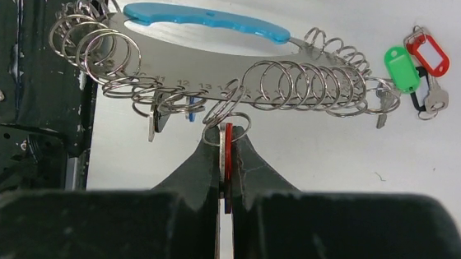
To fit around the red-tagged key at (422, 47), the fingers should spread 2 cm.
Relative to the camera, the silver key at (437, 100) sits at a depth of 31 cm.
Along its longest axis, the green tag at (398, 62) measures 5 cm.
